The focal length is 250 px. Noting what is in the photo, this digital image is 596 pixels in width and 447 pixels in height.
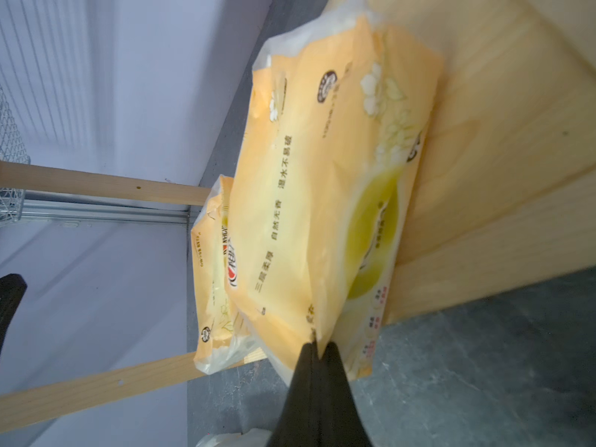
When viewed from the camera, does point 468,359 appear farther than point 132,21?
No

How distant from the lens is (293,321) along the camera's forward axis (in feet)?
0.30

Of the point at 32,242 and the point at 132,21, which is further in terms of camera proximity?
the point at 32,242

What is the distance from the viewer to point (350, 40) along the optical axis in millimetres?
82

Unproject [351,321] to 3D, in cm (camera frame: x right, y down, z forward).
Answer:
(2.0, 3.4, 9.3)

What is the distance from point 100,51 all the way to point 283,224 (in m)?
0.42

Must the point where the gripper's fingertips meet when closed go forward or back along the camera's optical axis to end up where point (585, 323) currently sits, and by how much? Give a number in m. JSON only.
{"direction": "back", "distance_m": 0.023}

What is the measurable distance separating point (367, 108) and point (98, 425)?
0.71 metres

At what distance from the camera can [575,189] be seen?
0.07m

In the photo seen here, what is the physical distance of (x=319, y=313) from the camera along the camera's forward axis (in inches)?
3.14

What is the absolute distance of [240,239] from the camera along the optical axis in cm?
13.9

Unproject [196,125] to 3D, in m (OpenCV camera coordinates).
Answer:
(-0.186, -0.170, 0.473)

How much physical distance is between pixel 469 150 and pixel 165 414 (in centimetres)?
71.0

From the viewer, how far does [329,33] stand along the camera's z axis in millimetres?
91

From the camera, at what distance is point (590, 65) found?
64 mm

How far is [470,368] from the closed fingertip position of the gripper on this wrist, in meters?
0.06

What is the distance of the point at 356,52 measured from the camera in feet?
0.26

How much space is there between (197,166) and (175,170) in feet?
0.18

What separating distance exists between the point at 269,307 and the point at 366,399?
87mm

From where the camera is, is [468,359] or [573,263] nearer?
[573,263]

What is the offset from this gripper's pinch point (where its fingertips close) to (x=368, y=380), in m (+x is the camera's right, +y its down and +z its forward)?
(0.029, 0.034, 0.047)

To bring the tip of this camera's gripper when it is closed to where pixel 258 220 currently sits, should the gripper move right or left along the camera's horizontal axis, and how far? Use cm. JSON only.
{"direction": "left", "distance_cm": 3.0}

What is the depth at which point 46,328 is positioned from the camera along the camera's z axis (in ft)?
1.76

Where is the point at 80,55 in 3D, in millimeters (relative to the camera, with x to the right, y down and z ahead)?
(-295, -214, 358)

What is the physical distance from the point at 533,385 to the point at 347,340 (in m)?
0.06

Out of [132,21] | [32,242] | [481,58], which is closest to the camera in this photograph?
[481,58]

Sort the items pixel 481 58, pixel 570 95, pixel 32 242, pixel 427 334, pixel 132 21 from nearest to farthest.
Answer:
pixel 570 95 < pixel 481 58 < pixel 427 334 < pixel 132 21 < pixel 32 242
